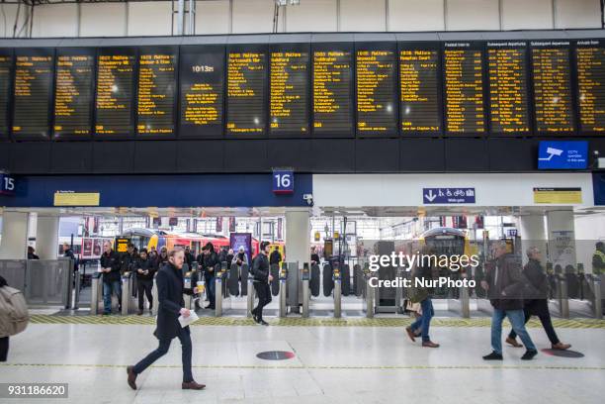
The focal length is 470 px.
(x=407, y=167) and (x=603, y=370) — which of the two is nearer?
(x=603, y=370)

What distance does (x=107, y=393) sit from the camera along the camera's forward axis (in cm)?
543

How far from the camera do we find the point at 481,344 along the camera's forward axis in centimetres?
828

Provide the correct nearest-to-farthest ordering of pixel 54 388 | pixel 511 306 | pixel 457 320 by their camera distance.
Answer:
1. pixel 54 388
2. pixel 511 306
3. pixel 457 320

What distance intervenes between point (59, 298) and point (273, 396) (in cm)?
906

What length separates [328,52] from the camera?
38.5ft

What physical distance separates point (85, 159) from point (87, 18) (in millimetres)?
4844

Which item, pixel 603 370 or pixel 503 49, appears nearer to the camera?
pixel 603 370

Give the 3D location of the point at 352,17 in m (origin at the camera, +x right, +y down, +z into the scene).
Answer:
(1.43, -5.28, 13.48)

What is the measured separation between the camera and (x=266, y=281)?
1004 cm

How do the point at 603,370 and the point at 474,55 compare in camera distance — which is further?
the point at 474,55

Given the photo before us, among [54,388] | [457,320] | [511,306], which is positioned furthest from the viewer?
[457,320]

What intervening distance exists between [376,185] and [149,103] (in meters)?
6.04

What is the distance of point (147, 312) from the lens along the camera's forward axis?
1207 centimetres

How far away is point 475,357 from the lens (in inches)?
285

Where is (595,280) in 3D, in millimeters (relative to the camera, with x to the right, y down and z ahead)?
(6930, 1858, 11133)

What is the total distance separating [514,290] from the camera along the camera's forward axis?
6.94m

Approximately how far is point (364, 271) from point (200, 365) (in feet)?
20.8

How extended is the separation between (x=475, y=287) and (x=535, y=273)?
4858mm

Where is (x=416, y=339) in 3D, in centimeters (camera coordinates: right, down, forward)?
(211, 253, 870)

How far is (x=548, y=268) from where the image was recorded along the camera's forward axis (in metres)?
12.0

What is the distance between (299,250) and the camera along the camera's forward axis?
12086mm

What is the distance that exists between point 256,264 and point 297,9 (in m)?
7.75
